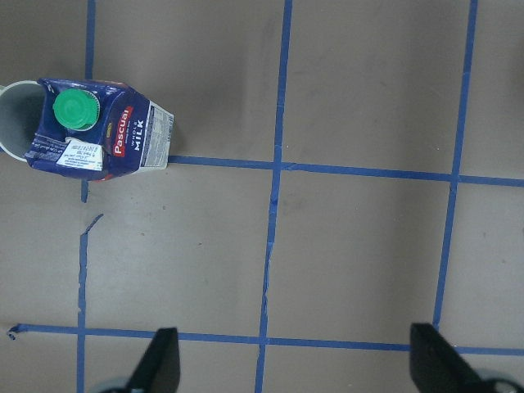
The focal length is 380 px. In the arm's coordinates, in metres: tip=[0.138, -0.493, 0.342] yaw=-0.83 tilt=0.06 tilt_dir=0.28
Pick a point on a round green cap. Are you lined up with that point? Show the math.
Round green cap: at (75, 110)
Where the gripper would land: (267, 228)
Offset right in the picture ~ -0.152 m
Offset up in the picture ~ 0.123 m
Picture right, in the arm's axes = (cos(yaw), sin(yaw)) = (cos(-0.83), sin(-0.83)) = (0.675, -0.738)
Picture up, in the arm's axes = (-sin(yaw), cos(yaw)) = (0.738, 0.675)
Move = offset right * picture right + offset up * picture up = -0.152 * (0.675, -0.738) + 0.123 * (0.738, 0.675) = (-0.012, 0.195) m
New position = tip + move = (0.138, -0.493) + (-0.012, 0.195) = (0.126, -0.298) m
Length of the move = sqrt((-0.012)**2 + 0.195**2) = 0.195 m
Lined up (within 0.02 m)? 0.195 >= 0.02, so no
